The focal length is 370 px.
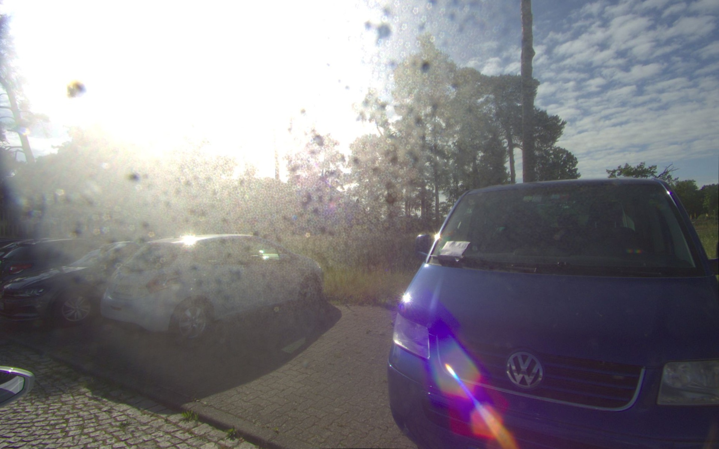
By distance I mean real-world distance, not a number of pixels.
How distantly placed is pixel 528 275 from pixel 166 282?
446 cm

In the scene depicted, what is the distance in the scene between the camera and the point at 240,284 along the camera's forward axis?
5.86 meters

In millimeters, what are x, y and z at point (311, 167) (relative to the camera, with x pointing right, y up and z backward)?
(-8163, 10399, -62352)

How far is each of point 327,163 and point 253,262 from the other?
5362 cm

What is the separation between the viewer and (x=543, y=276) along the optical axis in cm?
219

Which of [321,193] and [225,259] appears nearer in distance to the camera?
[225,259]

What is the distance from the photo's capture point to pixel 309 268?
728 cm

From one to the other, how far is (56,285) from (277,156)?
27711 mm

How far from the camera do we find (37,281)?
243 inches

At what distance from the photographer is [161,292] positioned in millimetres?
4936

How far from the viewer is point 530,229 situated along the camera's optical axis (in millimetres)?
3750

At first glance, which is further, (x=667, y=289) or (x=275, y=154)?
(x=275, y=154)

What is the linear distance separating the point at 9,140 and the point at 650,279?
44.7m

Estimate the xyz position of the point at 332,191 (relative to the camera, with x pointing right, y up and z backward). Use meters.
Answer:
(-4.34, 6.07, -57.63)

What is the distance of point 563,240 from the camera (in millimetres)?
5045

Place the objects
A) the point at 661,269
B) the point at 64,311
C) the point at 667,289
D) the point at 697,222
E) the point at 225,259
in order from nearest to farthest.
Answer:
the point at 667,289, the point at 661,269, the point at 697,222, the point at 225,259, the point at 64,311

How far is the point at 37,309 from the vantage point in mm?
6041

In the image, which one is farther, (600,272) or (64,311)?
(64,311)

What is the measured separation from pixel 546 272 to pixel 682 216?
1.03m

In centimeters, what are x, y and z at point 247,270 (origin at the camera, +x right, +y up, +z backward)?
(-183, -62, -601)

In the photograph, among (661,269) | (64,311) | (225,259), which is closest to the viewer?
(661,269)

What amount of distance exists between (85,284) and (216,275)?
2.90 meters

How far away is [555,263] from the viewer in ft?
7.64
